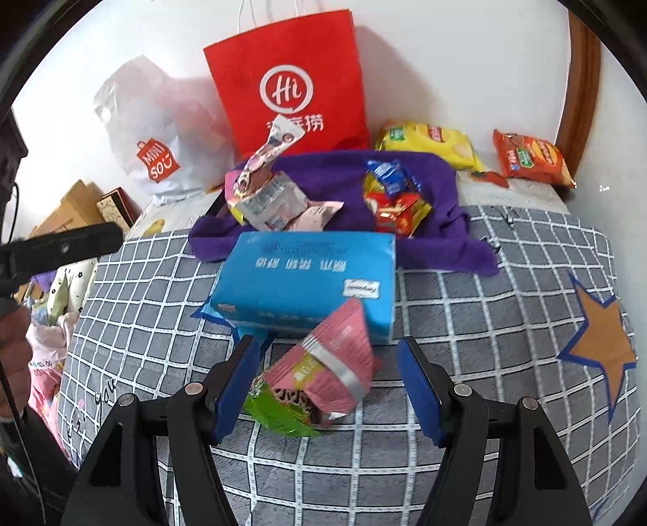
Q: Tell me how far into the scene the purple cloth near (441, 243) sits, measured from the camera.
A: It's about 8.8 inches away.
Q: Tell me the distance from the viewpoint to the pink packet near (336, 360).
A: Approximately 5.6 inches.
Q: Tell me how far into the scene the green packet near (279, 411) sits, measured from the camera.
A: 5.5 inches or so.
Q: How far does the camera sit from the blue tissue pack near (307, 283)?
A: 7.5 inches or so.
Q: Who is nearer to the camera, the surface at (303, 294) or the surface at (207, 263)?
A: The nearer one is the surface at (303, 294).
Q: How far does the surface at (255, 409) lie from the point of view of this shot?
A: Around 5.4 inches.
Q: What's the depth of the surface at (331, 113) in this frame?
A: It's 12.6 inches away.
